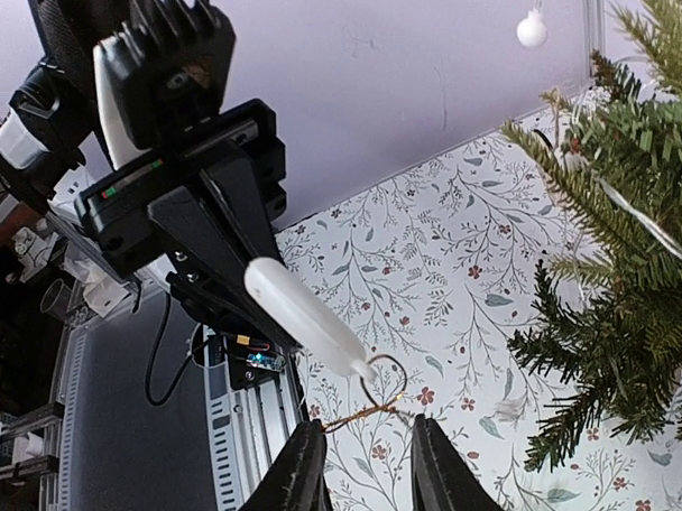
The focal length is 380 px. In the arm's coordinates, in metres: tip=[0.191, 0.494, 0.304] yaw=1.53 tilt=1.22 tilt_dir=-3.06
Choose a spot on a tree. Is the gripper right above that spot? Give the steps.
Tree: pixel (646, 328)
Going straight down, the gripper lands at: (467, 496)
Gap right in the image ≈ 0.120 m
Gap up in the image ≈ 0.043 m
Image right, in the arm's axes = (cos(yaw), sin(yaw)) = (cos(1.53), sin(1.53)) = (0.041, 0.999)
Image up, in the arm's axes = (-sin(yaw), cos(yaw)) = (-0.999, 0.041)
Move = gap right × image right + gap up × image up = 0.120 × (0.041, 0.999) + 0.043 × (-0.999, 0.041) = (-0.038, 0.122) m
Target = tip + move = (0.191, 0.494) + (-0.038, 0.122) = (0.153, 0.616) m
Length of the move = √((-0.038)² + 0.122²) = 0.128 m
Lined up (within 0.02 m)? 0.128 ≥ 0.02, so no
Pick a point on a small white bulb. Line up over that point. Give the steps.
Small white bulb: pixel (532, 31)
Going straight down, the gripper lands at: (467, 496)
Gap right in the image ≈ 0.096 m
Gap up in the image ≈ 0.145 m
Image right, in the arm's axes = (cos(yaw), sin(yaw)) = (cos(1.53), sin(1.53)) = (0.041, 0.999)
Image up, in the arm's axes = (-sin(yaw), cos(yaw)) = (-0.999, 0.041)
Move = gap right × image right + gap up × image up = 0.096 × (0.041, 0.999) + 0.145 × (-0.999, 0.041) = (-0.141, 0.102) m
Target = tip + move = (0.191, 0.494) + (-0.141, 0.102) = (0.050, 0.596) m
Length of the move = √((-0.141)² + 0.102²) = 0.174 m
Lined up before moving (within 0.02 m)? 0.174 ≥ 0.02, so no
